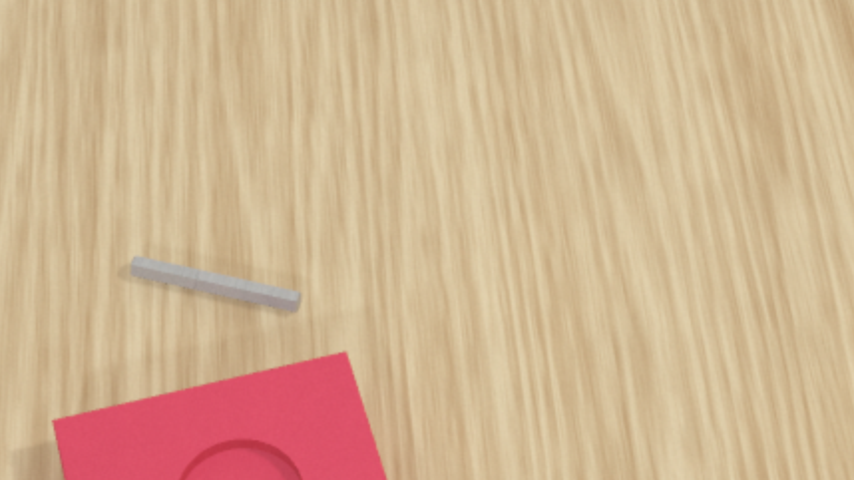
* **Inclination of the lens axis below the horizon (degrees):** 55
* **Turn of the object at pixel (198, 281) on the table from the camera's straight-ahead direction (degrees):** 78
